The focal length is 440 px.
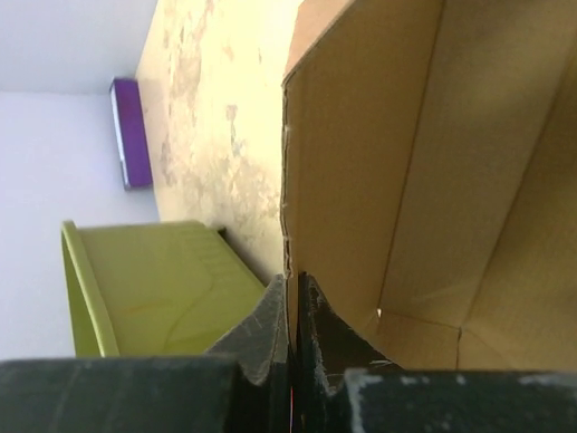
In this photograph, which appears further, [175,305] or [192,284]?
[192,284]

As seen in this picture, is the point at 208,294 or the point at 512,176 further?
the point at 208,294

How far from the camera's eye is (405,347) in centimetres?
23.1

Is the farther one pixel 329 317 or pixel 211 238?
pixel 211 238

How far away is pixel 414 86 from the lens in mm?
187

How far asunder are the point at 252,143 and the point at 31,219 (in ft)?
1.52

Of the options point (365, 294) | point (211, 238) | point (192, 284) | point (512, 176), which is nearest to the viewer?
point (512, 176)

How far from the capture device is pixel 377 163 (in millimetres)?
180

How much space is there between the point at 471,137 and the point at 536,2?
5.6 cm

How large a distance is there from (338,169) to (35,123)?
750mm

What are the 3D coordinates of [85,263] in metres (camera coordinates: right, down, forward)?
(-0.171, 0.040, 0.372)

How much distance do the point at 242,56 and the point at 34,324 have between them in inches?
20.42

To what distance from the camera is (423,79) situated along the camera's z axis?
192mm

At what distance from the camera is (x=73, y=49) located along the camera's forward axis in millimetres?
678

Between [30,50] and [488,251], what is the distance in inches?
27.67

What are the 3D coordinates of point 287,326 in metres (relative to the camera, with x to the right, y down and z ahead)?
(0.000, 0.025, 0.098)

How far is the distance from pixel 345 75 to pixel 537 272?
0.13m

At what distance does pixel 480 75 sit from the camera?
18.5 centimetres

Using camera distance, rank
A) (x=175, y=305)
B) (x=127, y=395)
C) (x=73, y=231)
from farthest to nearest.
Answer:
(x=73, y=231)
(x=175, y=305)
(x=127, y=395)

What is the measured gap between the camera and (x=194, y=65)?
0.54 m

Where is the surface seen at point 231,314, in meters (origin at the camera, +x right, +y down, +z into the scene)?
(-0.048, 0.083, 0.369)

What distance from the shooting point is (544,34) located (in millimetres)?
172

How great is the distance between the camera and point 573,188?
0.18 m
